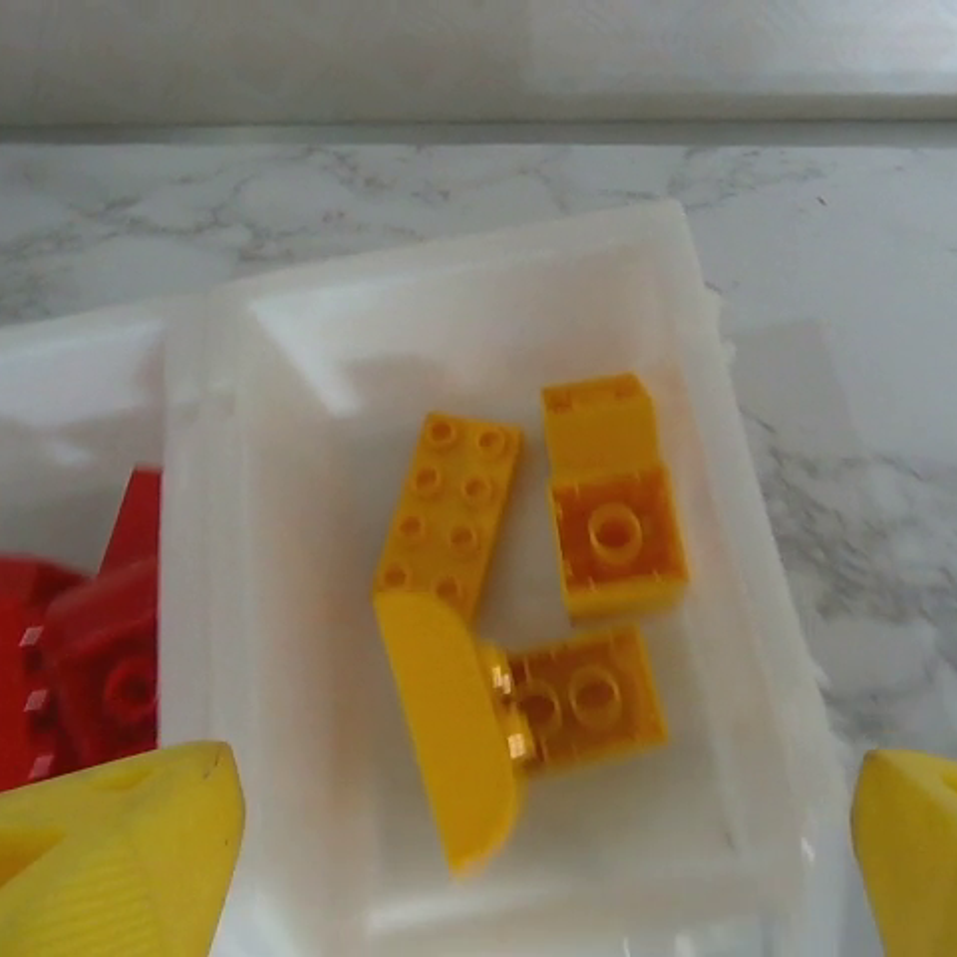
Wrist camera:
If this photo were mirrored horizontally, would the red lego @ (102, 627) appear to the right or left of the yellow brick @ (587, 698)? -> Right.
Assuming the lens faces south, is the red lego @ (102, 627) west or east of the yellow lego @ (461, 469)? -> East.
